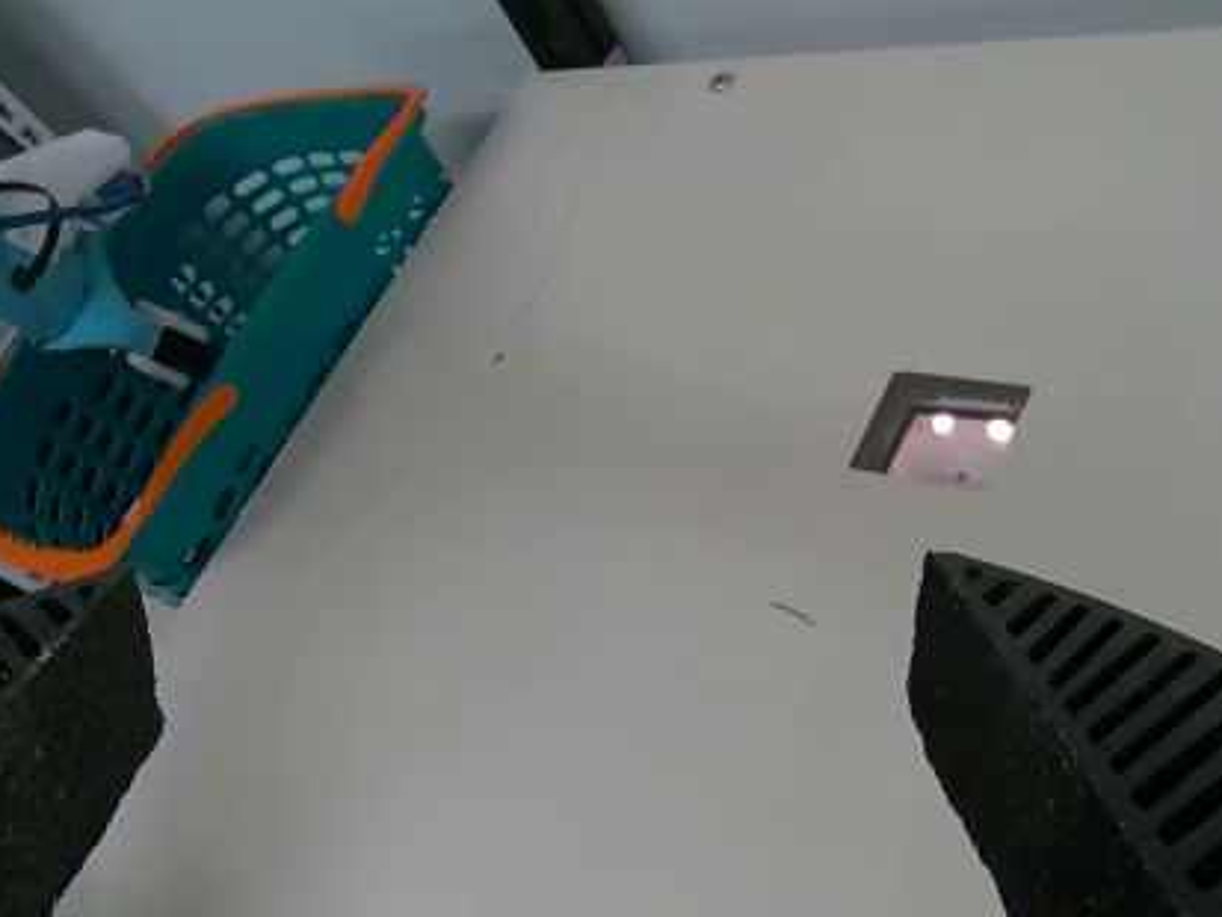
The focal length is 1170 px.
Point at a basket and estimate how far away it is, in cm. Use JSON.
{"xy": [42, 483], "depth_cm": 81.4}
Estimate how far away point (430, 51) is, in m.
0.882
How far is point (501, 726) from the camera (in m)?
0.514
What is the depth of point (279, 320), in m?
0.661
